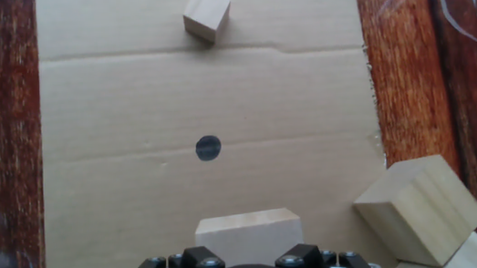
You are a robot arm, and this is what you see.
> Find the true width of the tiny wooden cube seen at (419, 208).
7.9 cm.
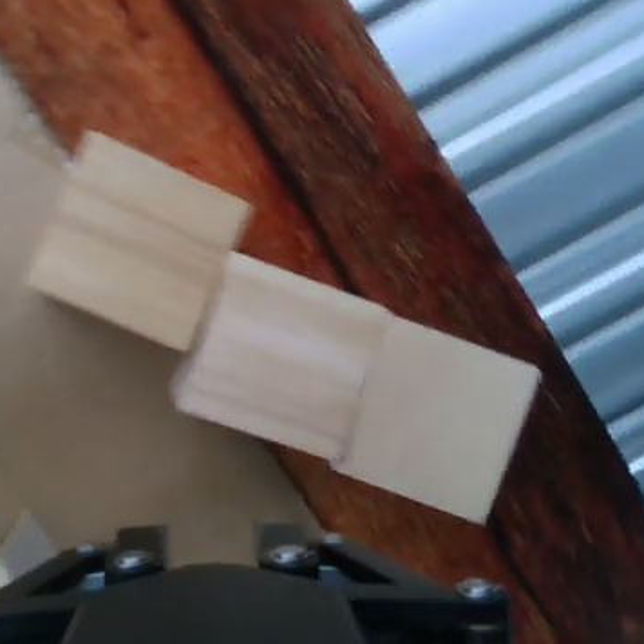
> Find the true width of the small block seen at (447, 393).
5.8 cm.
